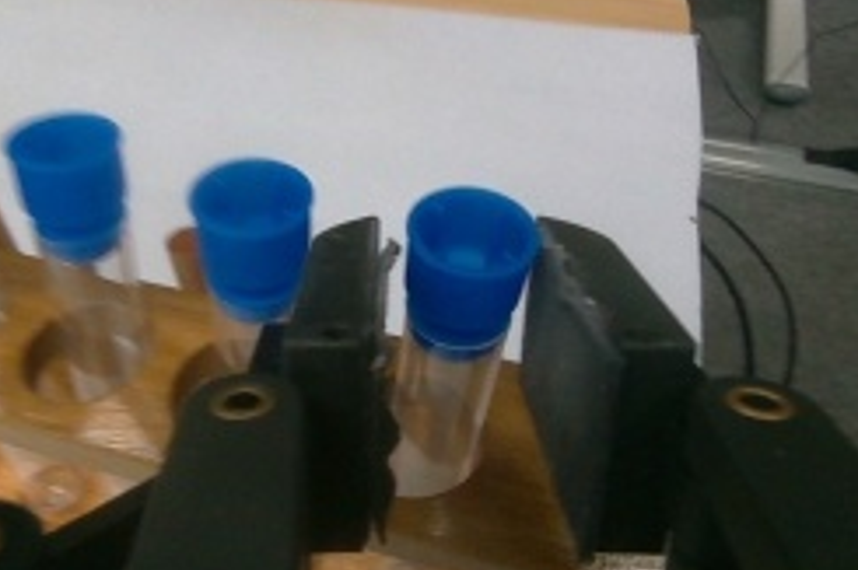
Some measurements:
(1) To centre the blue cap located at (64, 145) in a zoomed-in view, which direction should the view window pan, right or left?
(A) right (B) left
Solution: (B)
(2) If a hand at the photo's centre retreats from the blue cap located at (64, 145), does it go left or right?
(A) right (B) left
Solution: (A)
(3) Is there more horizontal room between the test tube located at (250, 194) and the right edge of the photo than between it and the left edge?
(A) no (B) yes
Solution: (B)
